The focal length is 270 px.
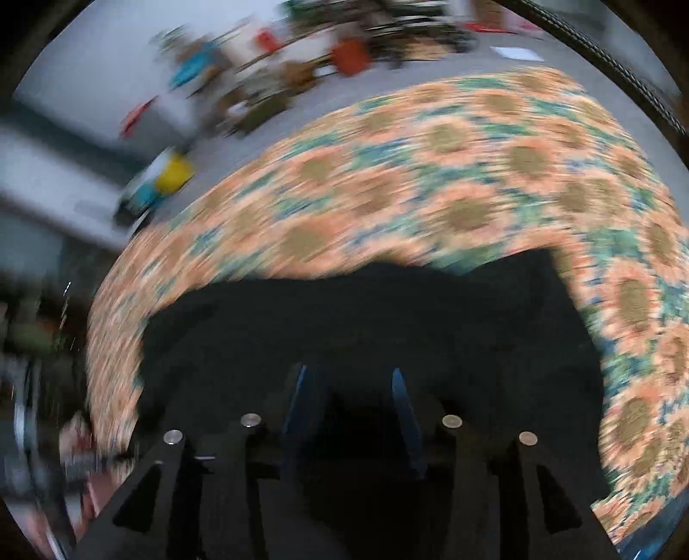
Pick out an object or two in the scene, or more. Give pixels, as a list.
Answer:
- grey floor (316, 107)

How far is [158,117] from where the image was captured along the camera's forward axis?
1.624 m

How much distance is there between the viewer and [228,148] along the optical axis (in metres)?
1.368

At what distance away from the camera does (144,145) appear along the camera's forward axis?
1676 millimetres
